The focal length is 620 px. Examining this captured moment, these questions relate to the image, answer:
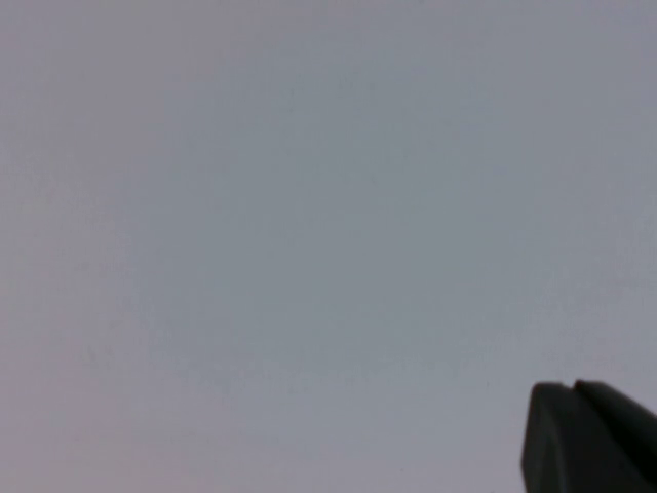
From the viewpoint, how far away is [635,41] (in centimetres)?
31.0

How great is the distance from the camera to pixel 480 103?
323mm

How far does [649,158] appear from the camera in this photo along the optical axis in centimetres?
32.1

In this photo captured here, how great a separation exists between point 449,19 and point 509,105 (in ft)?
0.174

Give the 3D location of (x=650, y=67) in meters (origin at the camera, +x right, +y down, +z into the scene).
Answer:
(0.161, -0.096, 0.312)

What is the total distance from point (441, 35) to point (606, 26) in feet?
0.262

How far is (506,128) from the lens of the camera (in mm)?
324

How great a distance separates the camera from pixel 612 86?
315 millimetres

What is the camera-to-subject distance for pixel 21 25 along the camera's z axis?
1.094 feet

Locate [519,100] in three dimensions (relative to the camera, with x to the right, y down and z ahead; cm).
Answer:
(9.9, -8.2, 32.1)

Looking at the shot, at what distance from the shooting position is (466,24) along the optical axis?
1.035 feet

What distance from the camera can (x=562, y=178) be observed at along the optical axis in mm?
326

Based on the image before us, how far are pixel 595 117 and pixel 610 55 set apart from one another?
0.099ft

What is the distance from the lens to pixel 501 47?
0.316m

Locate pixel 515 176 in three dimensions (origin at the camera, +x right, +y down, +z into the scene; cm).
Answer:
(9.9, -4.4, 32.8)

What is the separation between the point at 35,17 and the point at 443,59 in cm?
21.6

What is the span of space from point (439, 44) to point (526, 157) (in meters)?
0.073
